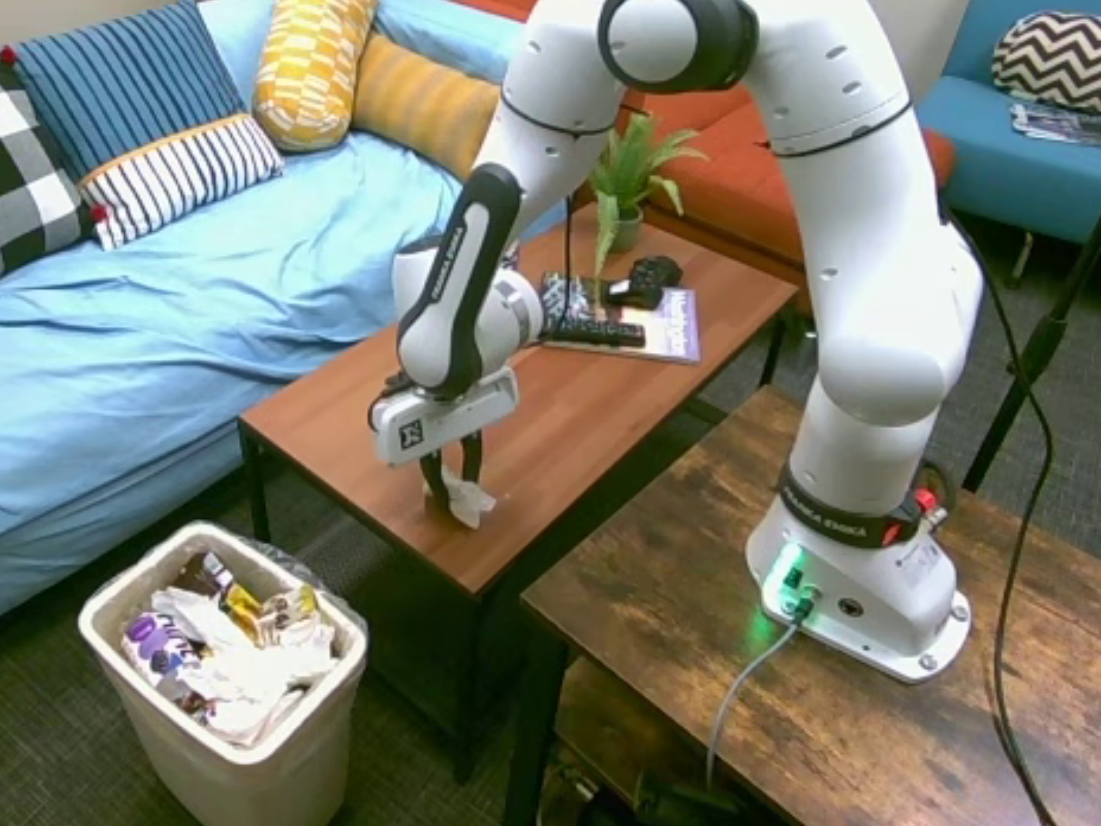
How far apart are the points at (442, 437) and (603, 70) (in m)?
0.494
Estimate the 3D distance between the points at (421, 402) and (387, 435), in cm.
5.5
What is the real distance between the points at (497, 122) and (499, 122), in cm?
0.5
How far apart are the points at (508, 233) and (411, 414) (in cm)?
30.5
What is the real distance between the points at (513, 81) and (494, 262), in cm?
16.9
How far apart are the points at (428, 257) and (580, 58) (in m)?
0.299
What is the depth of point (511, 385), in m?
1.173
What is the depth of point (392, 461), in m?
1.101
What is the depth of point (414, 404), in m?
1.100
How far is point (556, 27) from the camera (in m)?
0.827
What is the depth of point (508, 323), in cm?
98.8
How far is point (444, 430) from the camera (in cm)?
113.5
